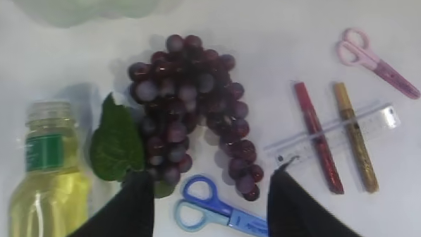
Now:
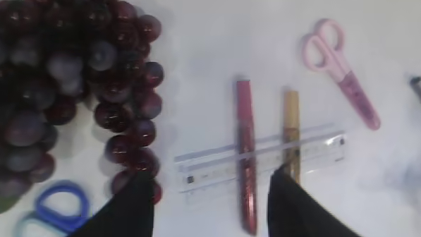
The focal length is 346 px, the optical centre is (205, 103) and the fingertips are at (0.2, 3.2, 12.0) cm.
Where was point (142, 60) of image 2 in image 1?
[229, 82]
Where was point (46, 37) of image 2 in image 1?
[174, 77]
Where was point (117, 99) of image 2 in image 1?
[219, 110]
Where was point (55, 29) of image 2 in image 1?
[177, 72]
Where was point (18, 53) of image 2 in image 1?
[164, 88]
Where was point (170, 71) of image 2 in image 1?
[247, 86]
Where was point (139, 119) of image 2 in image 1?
[235, 121]
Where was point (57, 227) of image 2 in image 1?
[200, 206]
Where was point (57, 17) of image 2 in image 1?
[176, 66]
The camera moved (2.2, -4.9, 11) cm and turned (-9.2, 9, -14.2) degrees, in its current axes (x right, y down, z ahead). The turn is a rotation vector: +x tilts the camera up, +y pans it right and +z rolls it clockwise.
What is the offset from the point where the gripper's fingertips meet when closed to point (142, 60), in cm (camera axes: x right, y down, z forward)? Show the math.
In image 1: (229, 82)
Lens distortion: small
Corrected for the turn = (229, 82) rotated by (9.2, -9, 14.2) degrees = (186, 26)
Parallax in x = 186 − 142 = 44 px
Pixels from centre = 186 − 205 = -19 px
Depth = (focal length × move right − pixels from centre × move ahead) ÷ parallax = (346 × 2.2 − (-19) × 11) ÷ 44 = (761.2 − (-209)) ÷ 44 = 970.2 ÷ 44 = 22.1 cm
Right of the camera = (x − centre x) × depth ÷ focal length = (142 − 205) × 22.1 ÷ 346 = -4.0 cm
Down from the camera = (y − centre y) × depth ÷ focal length = (60 − 103) × 22.1 ÷ 346 = -2.7 cm
From the fingertips = (right, down, depth) − fingertips = (-4.0, -2.7, 22.1) − (0.2, 3.2, 12.0) = (-4.2, -5.9, 10.1) cm
If I closed now, would that point be between the fingertips? no
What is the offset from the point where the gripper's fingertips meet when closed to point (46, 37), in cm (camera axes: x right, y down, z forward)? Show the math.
In image 1: (174, 77)
Lens distortion: small
Corrected for the turn = (174, 77) rotated by (9.2, -9, 14.2) degrees = (132, 5)
Parallax in x = 132 − 46 = 86 px
Pixels from centre = 132 − 205 = -73 px
Depth = (focal length × move right − pixels from centre × move ahead) ÷ parallax = (346 × 2.2 − (-73) × 11) ÷ 86 = (761.2 − (-803)) ÷ 86 = 1564.2 ÷ 86 = 18.2 cm
Right of the camera = (x − centre x) × depth ÷ focal length = (46 − 205) × 18.2 ÷ 346 = -8.4 cm
Down from the camera = (y − centre y) × depth ÷ focal length = (37 − 103) × 18.2 ÷ 346 = -3.5 cm
From the fingertips = (right, down, depth) − fingertips = (-8.4, -3.5, 18.2) − (0.2, 3.2, 12.0) = (-8.6, -6.7, 6.2) cm
If I closed now, would that point be between the fingertips? no
